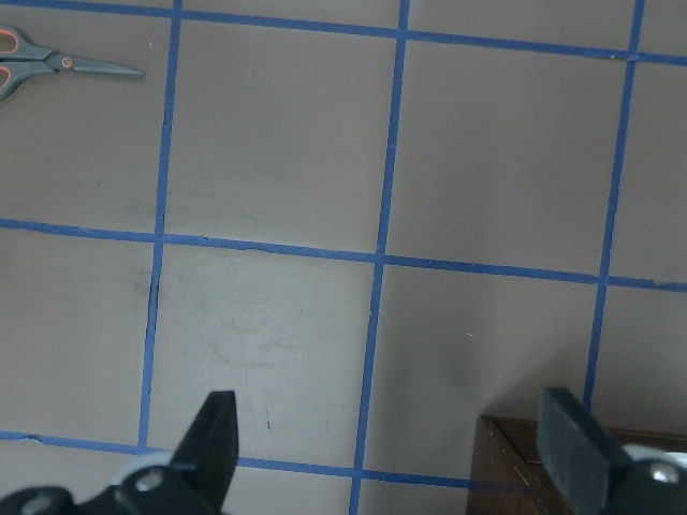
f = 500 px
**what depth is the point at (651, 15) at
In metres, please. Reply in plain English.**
Somewhere near 0.532 m.

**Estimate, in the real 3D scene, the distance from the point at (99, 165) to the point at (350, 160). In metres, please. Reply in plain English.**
Close to 0.276 m.

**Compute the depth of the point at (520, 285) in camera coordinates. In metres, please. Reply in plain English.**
It's roughly 0.536 m from the lens.

